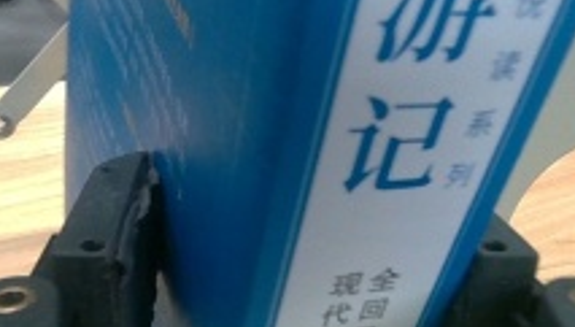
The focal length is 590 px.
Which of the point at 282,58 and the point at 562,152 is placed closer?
the point at 282,58

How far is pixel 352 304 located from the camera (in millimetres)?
68

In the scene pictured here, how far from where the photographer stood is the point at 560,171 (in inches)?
16.63

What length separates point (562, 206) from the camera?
384mm

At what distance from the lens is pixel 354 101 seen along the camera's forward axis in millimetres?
54

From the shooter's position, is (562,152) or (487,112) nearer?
(487,112)

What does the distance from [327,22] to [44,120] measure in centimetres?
32.8

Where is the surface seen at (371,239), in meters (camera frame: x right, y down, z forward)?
(0.009, 0.008, 0.064)

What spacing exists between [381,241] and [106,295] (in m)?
0.033

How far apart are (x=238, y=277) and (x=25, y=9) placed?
2.180 meters

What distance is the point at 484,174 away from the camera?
64 millimetres

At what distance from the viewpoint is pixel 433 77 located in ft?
0.181

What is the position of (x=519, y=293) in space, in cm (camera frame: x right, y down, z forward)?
(2.8, 1.6, 7.7)

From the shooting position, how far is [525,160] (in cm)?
24.2

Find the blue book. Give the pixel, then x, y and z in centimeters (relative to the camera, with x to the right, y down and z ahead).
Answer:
(276, 47), at (-0.1, -1.0, 5.2)

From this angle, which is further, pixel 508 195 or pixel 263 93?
pixel 508 195

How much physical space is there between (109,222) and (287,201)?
29mm

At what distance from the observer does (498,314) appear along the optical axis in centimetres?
7.7
